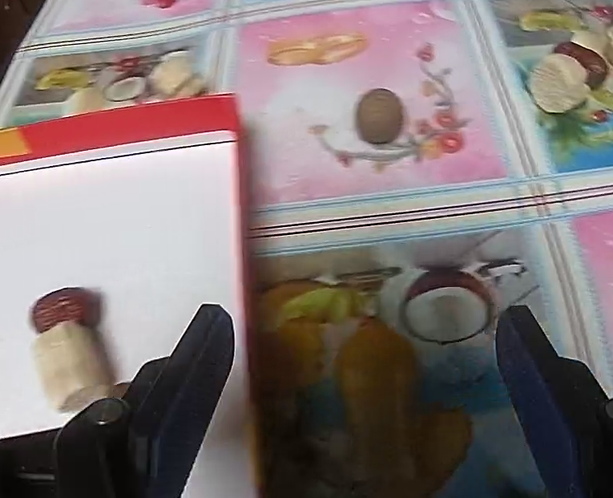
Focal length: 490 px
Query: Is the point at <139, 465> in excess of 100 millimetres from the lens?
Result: No
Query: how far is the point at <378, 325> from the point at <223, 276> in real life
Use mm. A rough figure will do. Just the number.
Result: 62
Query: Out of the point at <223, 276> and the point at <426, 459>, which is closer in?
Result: point at <426, 459>
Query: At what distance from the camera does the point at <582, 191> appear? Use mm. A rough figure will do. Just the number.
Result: 186
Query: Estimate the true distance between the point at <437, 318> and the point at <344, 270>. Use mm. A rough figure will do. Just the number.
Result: 40
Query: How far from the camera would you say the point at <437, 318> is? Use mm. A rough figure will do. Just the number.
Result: 174
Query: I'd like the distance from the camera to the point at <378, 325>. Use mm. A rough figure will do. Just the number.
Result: 177
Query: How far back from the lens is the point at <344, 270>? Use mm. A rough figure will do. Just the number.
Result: 189
